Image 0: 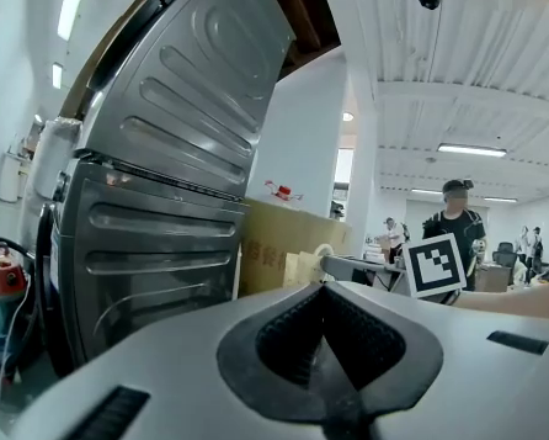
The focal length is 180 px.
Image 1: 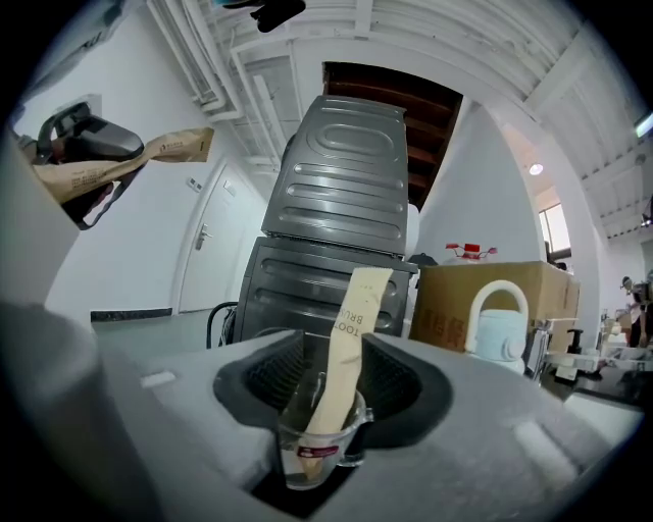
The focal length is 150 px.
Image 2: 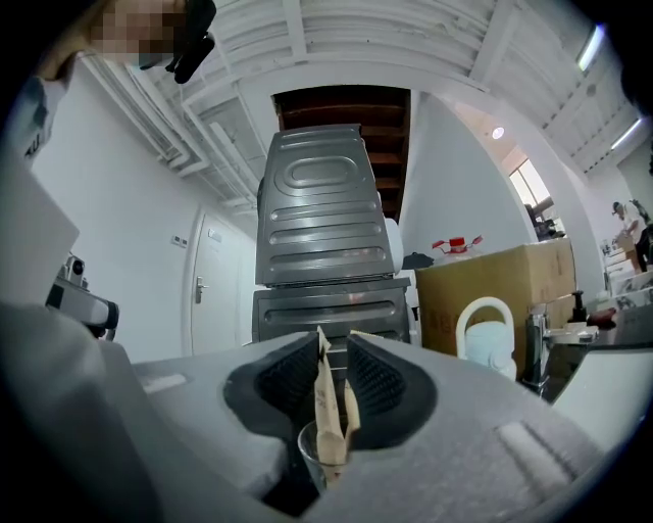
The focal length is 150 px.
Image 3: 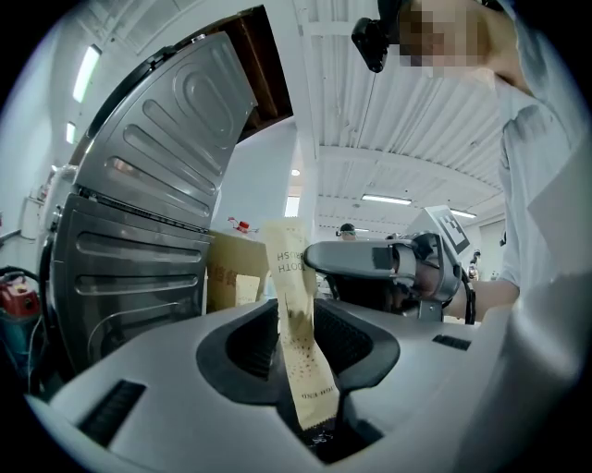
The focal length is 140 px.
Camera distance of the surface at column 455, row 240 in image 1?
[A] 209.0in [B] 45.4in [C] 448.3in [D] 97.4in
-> B
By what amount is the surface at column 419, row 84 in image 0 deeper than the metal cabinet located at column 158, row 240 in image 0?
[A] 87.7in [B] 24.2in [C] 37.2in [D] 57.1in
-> C
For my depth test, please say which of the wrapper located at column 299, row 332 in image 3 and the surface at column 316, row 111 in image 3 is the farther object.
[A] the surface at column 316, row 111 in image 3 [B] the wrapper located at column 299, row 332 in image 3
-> A
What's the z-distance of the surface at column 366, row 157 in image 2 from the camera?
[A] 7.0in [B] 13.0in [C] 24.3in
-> C
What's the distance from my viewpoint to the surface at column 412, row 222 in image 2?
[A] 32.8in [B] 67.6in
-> B
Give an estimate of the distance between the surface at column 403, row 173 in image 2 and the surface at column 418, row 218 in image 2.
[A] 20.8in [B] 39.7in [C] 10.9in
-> A
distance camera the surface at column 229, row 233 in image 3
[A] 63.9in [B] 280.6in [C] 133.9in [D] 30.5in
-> D
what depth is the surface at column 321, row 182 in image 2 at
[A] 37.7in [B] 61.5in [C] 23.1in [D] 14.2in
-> C
